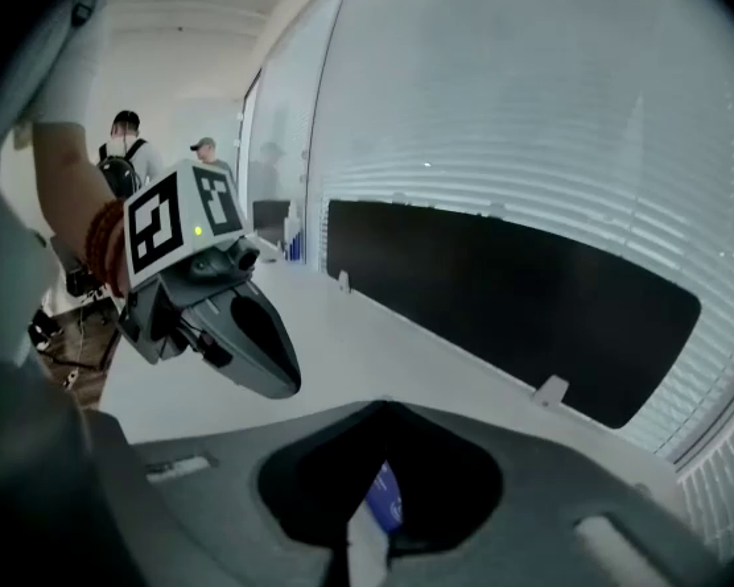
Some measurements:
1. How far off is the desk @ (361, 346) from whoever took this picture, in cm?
The camera is 36.9 centimeters from the desk @ (361, 346).
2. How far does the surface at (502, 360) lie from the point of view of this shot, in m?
I'd say 0.283 meters.
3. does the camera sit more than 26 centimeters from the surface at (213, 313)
No
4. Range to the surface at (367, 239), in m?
The depth is 0.482 meters.
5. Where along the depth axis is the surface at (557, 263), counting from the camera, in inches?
Close to 7.7 inches.
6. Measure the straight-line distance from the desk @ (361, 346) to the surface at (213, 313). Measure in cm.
My estimate is 27.5 centimeters.
